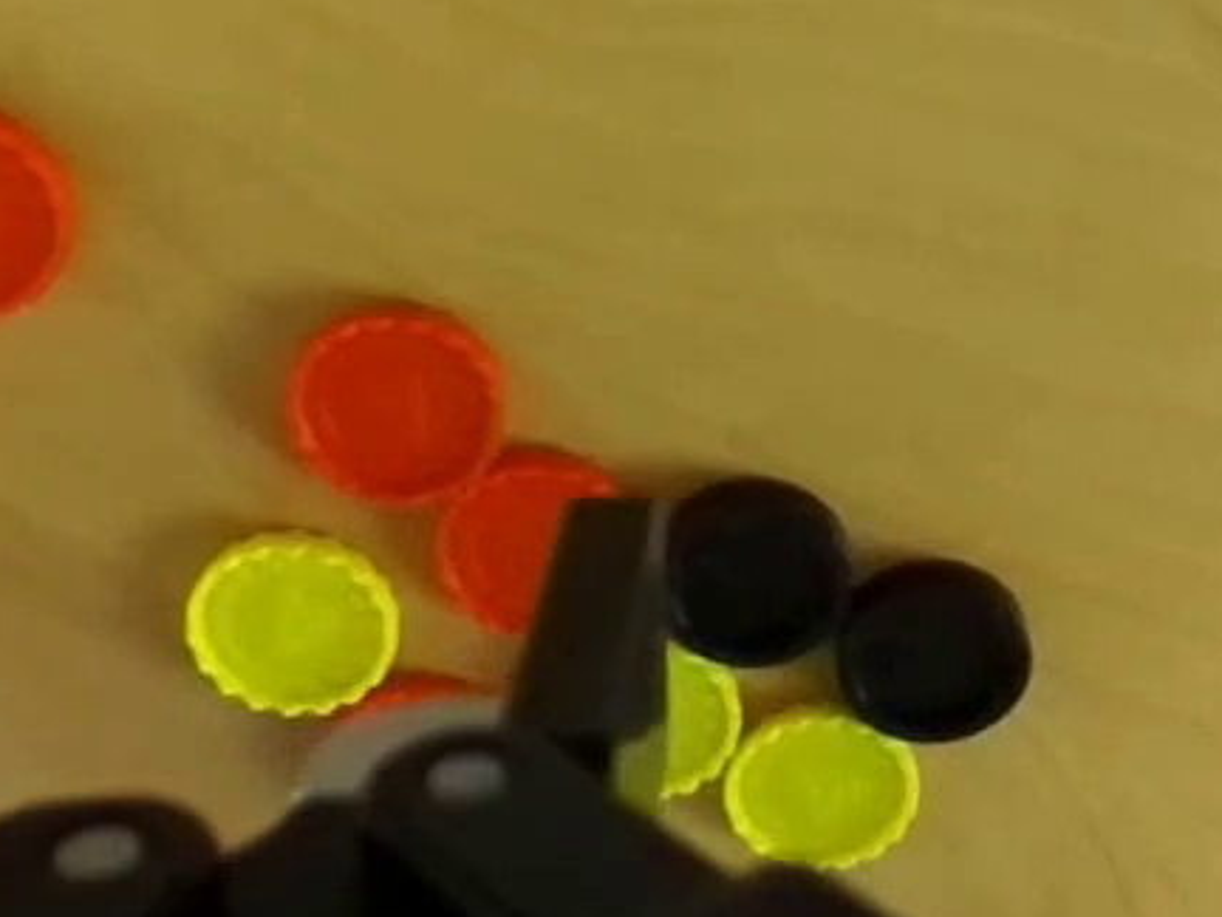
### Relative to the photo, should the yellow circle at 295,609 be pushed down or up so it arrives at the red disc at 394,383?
Up.

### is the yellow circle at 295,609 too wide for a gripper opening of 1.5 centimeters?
Yes.

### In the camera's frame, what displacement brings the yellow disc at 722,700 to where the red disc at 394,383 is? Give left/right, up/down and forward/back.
Left 4.7 centimeters / up 5.2 centimeters / back 2.6 centimeters.

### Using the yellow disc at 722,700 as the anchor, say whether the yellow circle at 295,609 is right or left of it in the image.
Left.

